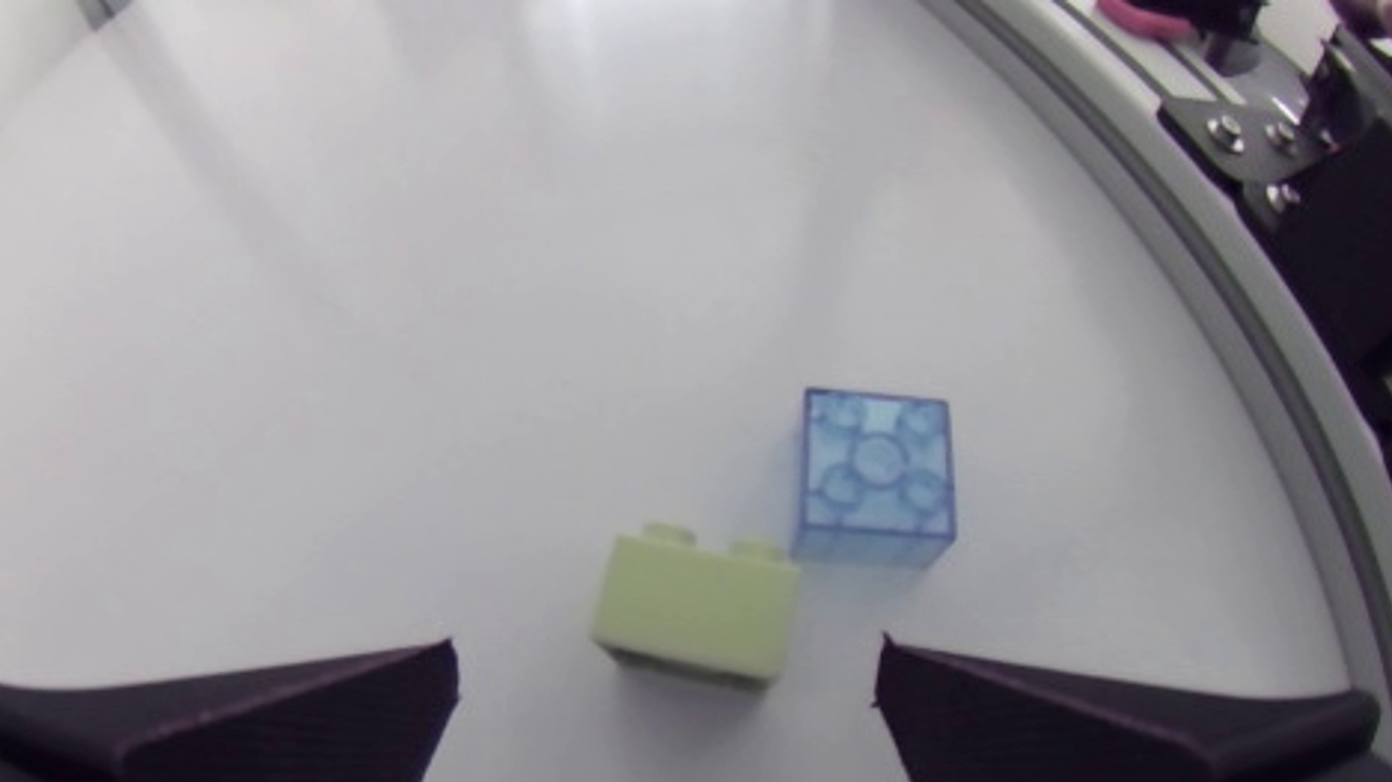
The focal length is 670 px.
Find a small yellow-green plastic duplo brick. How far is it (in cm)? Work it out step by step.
Pixel: (697, 605)
Opposite edges: (604, 584), (788, 620)
Apparent span = √((788 − 604)² + (620 − 584)²) = 187 px
Actual span ≈ 3.1 cm
Distance = focal length × actual span ÷ apparent span = 670 × 3.1 ÷ 187 = 11.1 cm
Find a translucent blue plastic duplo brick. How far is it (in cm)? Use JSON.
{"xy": [875, 465], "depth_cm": 12.8}
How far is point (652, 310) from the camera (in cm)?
17.0
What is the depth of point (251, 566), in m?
0.150
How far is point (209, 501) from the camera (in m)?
0.159
